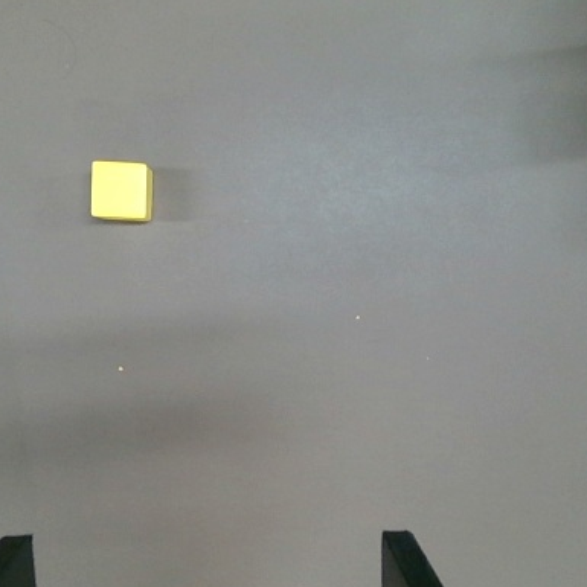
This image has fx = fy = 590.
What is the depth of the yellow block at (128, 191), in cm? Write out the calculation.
Physical size ≈ 5.6 cm
Endpoints: (91, 190), (153, 193)
Size in pixels = √((153 − 91)² + (193 − 190)²) = 62 px
Depth = focal length × physical size / size in pixels = 590 × 5.6 / 62 = 53.3 cm
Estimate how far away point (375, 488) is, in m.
0.617
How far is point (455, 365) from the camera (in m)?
0.596
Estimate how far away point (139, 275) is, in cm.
59.3
